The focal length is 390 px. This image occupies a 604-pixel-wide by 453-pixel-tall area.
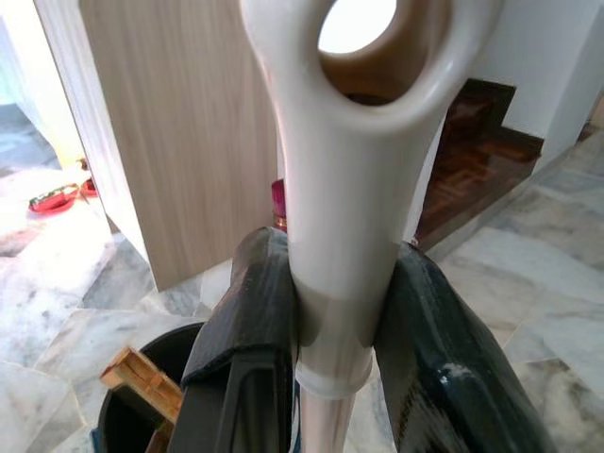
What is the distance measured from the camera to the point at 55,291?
116.9 cm

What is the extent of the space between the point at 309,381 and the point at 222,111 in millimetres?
1028

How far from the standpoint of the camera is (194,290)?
118.2 cm

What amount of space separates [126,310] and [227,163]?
51.7cm

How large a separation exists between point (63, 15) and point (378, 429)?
1.135 meters

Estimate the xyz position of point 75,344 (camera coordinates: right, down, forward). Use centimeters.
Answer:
(-60.1, 31.3, 100.7)

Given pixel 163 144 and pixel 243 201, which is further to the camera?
pixel 243 201

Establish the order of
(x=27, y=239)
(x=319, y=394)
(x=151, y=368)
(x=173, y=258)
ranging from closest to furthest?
(x=319, y=394) < (x=151, y=368) < (x=173, y=258) < (x=27, y=239)

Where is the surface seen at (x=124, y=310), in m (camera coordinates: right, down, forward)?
(-0.521, 0.243, 1.107)

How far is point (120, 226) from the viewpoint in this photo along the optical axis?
1262 mm

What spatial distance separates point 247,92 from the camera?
1071 millimetres

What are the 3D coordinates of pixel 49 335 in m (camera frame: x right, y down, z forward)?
(-0.687, 0.296, 1.032)

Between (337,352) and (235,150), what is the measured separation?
1.089 m

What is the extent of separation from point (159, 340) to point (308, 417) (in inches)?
25.32

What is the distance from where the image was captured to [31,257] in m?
1.301

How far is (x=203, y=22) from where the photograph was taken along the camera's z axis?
0.909 meters

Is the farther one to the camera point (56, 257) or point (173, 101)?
point (56, 257)

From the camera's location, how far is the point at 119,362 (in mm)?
584

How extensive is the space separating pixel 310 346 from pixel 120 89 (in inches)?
36.75

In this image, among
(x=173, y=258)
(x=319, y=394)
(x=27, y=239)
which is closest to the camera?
(x=319, y=394)

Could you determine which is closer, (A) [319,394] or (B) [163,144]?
(A) [319,394]

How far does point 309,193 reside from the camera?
0.202 ft

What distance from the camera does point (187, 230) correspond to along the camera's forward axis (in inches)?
44.67
